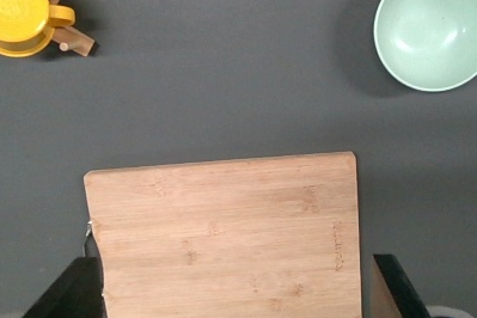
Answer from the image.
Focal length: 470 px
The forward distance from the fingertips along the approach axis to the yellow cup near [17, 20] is 285 millimeters.
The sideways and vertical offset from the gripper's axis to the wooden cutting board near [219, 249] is 50 millimeters left and 149 millimeters down.
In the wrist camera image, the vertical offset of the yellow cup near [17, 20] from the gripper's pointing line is 123 millimeters up.
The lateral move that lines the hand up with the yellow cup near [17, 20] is 227 millimeters left.
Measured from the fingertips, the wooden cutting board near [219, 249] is 435 millimeters away.
